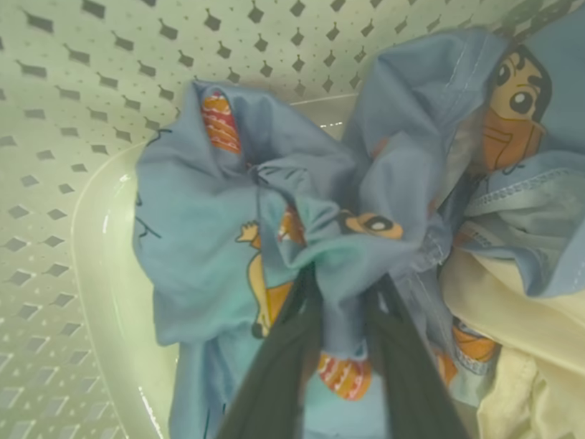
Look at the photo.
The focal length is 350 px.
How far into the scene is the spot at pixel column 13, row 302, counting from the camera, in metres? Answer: 0.126 m.
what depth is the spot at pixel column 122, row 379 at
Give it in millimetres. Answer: 159 mm.
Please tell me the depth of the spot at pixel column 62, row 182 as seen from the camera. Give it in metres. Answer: 0.123 m.
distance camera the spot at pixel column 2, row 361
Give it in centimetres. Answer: 12.2 cm.
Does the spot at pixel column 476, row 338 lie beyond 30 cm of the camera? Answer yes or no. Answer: No.
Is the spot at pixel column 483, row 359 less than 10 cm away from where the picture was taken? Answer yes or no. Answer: No.
